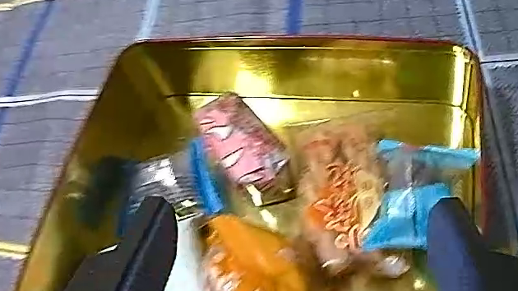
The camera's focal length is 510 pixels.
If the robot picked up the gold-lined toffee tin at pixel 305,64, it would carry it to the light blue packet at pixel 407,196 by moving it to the right in the frame.
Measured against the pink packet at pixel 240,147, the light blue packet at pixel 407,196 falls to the right in the image.
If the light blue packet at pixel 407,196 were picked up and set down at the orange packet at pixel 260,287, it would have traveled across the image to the left.
